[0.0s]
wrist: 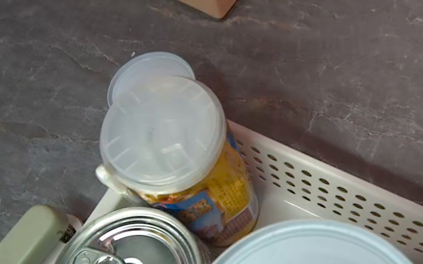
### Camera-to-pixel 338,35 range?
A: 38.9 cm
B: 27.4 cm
A

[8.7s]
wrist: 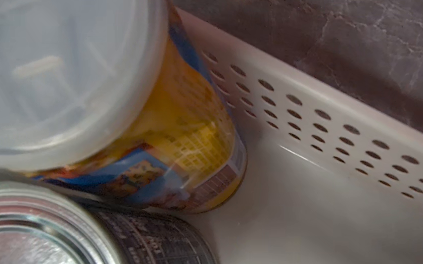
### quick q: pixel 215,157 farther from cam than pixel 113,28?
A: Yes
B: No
A

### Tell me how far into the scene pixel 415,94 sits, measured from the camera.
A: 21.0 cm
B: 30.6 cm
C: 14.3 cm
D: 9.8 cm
A

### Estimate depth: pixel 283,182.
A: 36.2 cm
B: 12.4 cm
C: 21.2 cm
C

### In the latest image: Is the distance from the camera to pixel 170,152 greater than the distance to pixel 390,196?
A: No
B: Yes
A

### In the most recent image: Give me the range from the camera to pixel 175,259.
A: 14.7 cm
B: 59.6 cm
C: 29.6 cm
A

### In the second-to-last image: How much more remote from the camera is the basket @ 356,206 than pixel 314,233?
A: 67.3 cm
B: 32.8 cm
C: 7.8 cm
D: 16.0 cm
D

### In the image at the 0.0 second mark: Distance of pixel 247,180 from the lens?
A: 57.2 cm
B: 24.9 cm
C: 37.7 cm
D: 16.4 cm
B

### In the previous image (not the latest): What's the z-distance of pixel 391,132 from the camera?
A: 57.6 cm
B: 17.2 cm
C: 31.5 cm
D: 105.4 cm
C

